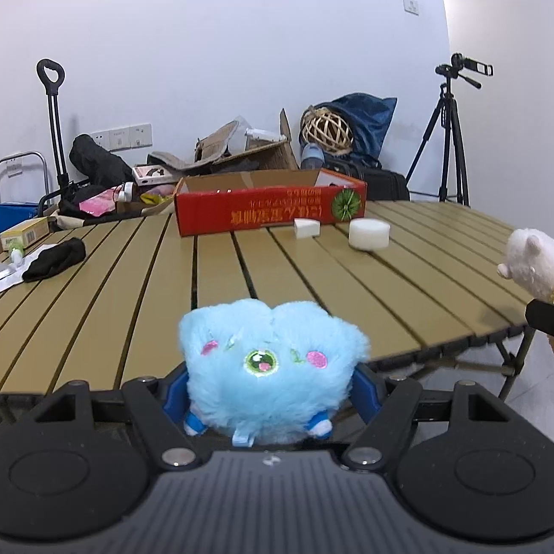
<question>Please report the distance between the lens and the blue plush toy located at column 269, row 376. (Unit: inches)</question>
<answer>4.4 in.</answer>
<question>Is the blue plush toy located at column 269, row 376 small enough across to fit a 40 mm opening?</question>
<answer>No.</answer>
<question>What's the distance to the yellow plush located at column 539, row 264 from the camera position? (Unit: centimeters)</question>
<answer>17.9 cm.</answer>
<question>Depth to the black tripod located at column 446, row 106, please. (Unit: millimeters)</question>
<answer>963 mm.</answer>
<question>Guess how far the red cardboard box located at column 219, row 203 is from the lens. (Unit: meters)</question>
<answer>0.491 m.</answer>
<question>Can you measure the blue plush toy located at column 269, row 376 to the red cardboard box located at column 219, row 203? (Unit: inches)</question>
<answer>16.6 in.</answer>
